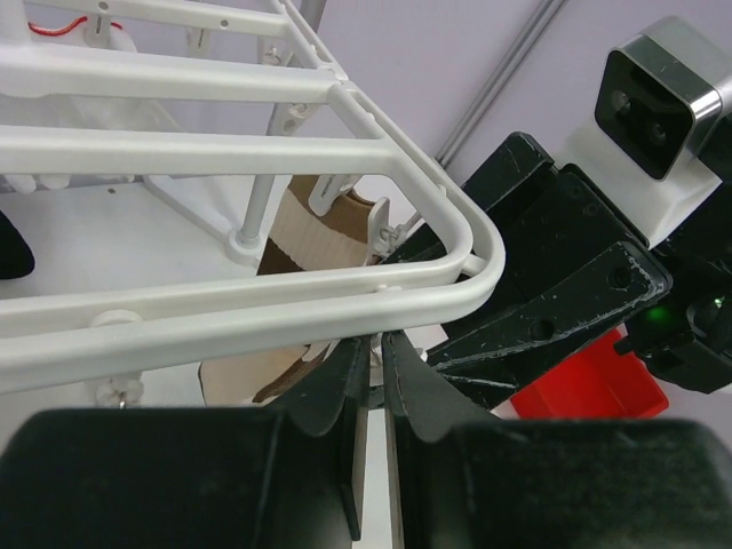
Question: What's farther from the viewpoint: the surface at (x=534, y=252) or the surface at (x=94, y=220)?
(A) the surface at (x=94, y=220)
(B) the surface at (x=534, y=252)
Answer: A

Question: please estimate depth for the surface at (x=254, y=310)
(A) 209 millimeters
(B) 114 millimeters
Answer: B

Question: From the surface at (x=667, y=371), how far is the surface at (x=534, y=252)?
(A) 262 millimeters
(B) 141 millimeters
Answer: B

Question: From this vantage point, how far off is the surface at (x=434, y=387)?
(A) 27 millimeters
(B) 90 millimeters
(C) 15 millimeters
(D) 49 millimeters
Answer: B

